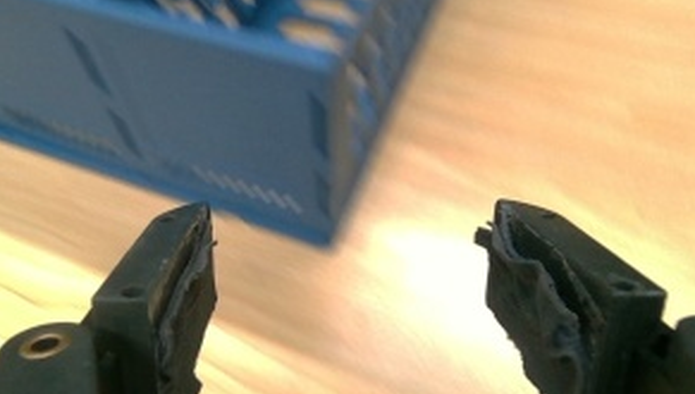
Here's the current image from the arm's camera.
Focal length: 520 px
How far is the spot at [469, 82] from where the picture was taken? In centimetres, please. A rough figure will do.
26cm

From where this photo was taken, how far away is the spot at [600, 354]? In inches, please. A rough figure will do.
3in

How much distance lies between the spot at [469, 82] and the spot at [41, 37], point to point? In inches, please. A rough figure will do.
7in

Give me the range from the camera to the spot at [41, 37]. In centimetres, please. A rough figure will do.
17cm

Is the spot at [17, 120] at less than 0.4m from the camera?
yes

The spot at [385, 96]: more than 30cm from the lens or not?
no

